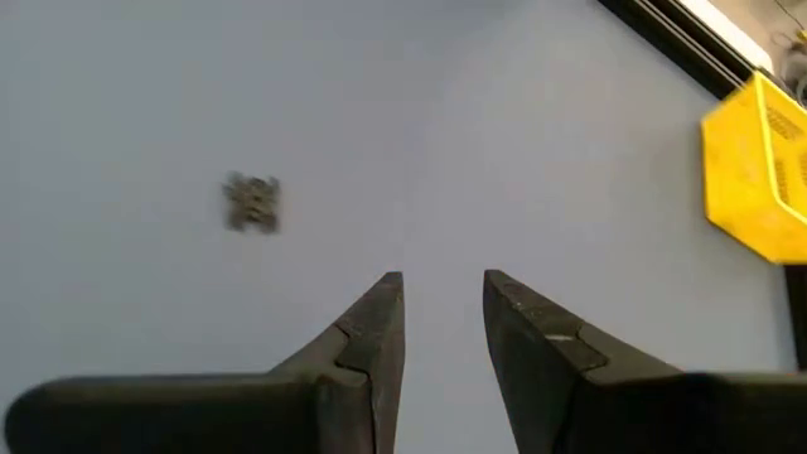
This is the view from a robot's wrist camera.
the small dark spider trinket sideways distance from gripper:
Left by 3 in
TCP centering move for the yellow bin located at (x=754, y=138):
Right by 11 in, then up by 0 in
the small dark spider trinket axial distance ahead of gripper:
4 in
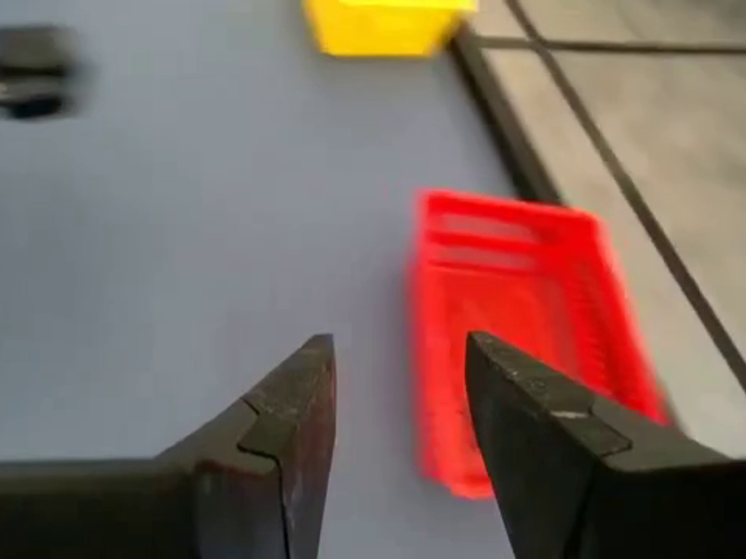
the red plastic bin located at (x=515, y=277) sideways distance from gripper:
Right by 4 in
the red plastic bin axial distance ahead of gripper:
8 in
